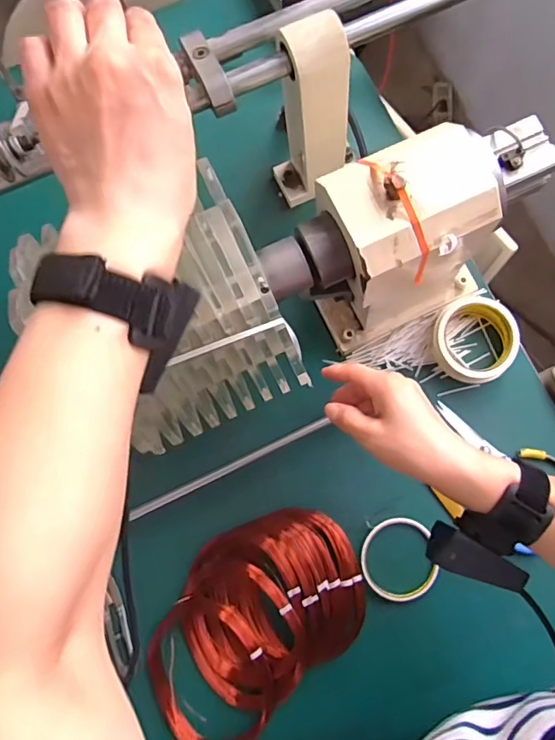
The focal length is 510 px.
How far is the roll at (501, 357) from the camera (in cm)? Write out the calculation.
Edge pixels: (431, 343), (521, 343)
Real size ≈ 10.4 cm
Size in the image = 521 - 431 = 90 px
Depth = focal length × real size / size in the image = 510 × 10.4 / 90 = 58.9 cm
